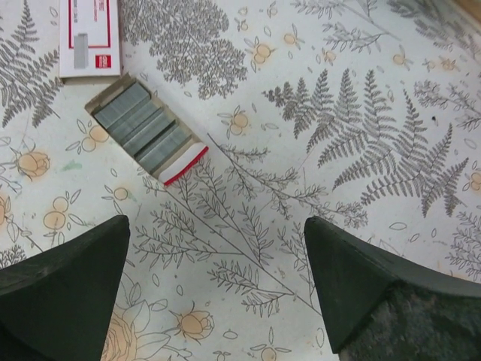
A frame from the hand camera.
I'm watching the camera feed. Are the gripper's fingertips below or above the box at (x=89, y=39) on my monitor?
Below.
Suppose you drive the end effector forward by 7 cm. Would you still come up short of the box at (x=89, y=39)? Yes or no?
Yes.
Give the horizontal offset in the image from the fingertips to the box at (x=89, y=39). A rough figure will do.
8 cm to the left.
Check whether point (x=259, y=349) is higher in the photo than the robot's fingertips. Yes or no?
No.
